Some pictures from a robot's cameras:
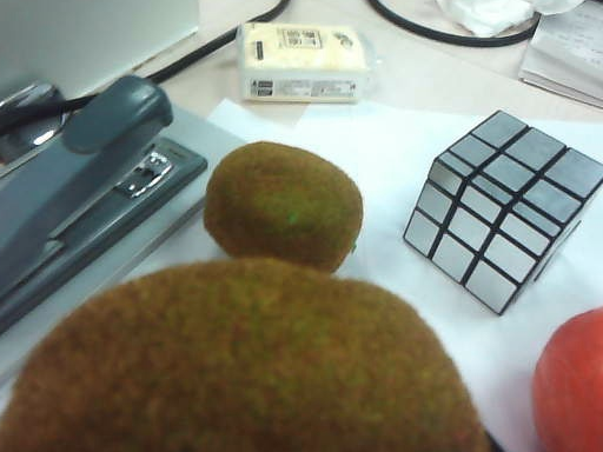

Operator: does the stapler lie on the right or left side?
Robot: left
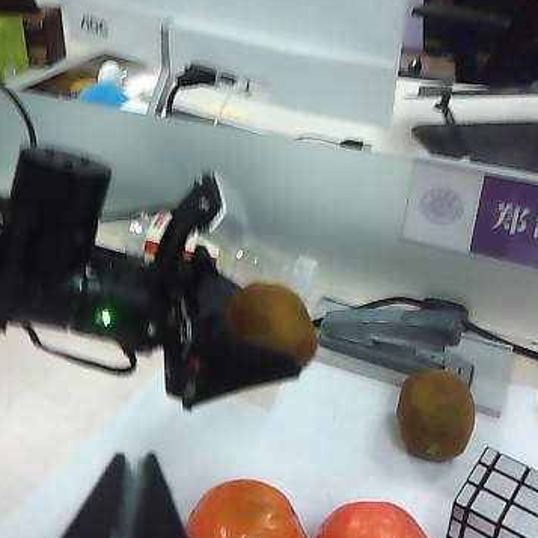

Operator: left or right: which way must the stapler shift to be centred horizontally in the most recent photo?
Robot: left
